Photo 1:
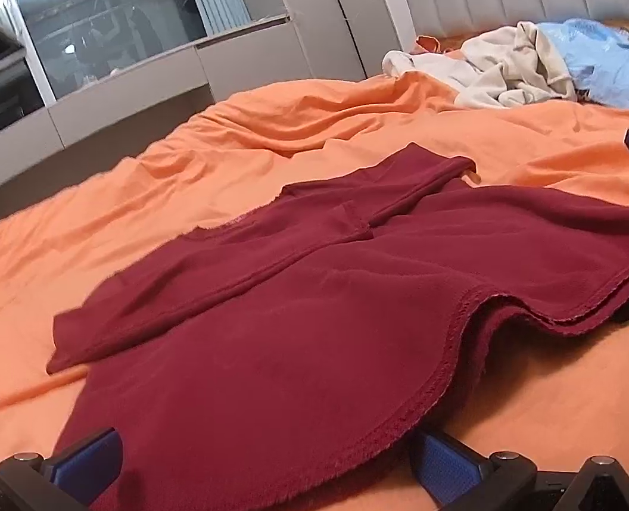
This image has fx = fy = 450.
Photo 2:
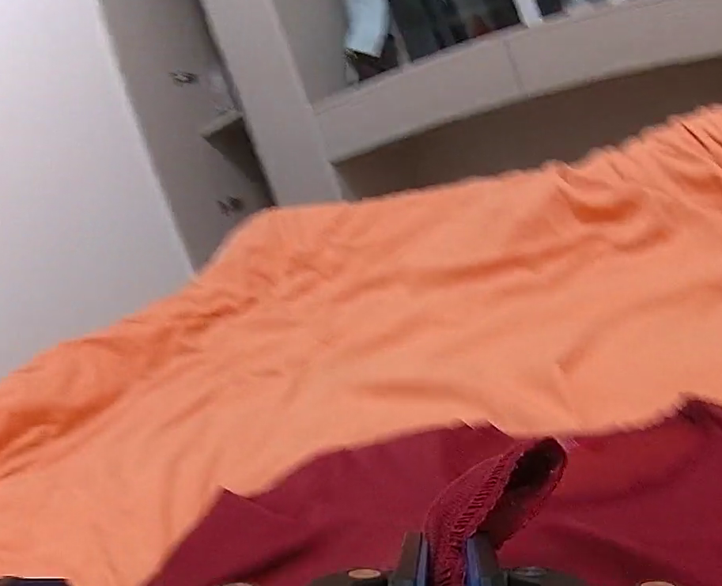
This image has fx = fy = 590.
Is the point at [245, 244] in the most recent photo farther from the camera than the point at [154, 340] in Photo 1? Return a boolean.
True
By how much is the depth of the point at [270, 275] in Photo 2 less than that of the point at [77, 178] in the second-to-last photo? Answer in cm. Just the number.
56.8
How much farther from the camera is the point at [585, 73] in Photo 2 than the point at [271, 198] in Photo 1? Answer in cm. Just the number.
81.2
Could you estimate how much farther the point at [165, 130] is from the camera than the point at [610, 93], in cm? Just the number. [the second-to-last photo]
128.5
